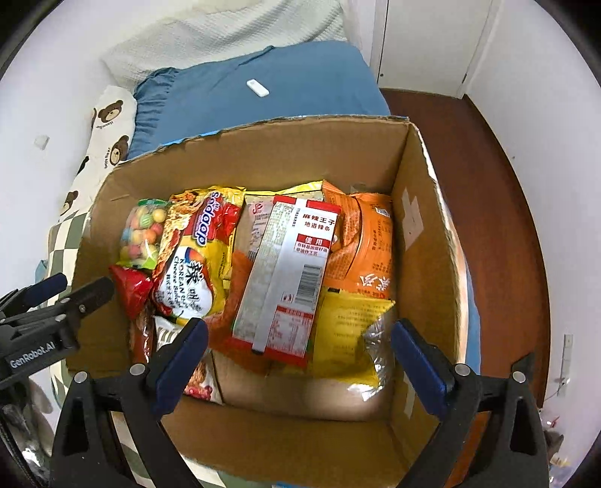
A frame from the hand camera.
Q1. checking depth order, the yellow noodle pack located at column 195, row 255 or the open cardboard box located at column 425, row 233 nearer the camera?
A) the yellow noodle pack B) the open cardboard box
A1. B) the open cardboard box

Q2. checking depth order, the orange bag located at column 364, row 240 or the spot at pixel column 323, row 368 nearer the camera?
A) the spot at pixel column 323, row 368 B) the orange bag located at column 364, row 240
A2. A) the spot at pixel column 323, row 368

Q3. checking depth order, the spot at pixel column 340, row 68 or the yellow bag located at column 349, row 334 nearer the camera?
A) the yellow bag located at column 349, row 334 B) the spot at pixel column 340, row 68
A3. A) the yellow bag located at column 349, row 334

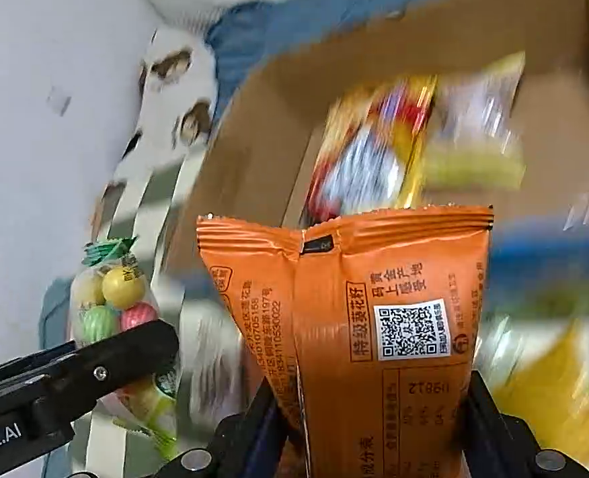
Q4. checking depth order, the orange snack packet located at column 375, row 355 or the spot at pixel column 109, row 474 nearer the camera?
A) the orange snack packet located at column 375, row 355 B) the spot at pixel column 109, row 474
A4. A) the orange snack packet located at column 375, row 355

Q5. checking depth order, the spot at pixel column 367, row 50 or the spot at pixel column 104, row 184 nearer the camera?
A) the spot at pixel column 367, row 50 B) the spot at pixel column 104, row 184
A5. A) the spot at pixel column 367, row 50

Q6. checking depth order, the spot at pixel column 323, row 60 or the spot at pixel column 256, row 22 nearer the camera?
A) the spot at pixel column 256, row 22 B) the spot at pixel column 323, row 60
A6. B) the spot at pixel column 323, row 60

